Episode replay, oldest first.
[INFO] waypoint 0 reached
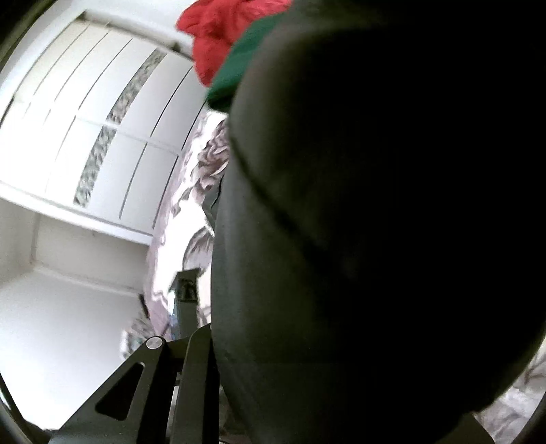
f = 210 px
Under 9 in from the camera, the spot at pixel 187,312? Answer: yes
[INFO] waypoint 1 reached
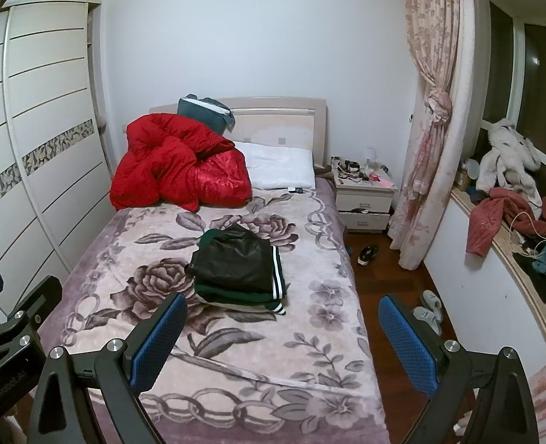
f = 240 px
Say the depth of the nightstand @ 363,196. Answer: roughly 62.0 in
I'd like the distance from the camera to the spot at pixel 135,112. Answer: roughly 64.1 in
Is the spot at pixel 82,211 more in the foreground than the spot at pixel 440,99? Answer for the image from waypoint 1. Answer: no
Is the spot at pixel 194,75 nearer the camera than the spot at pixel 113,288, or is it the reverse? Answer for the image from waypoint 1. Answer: the spot at pixel 113,288
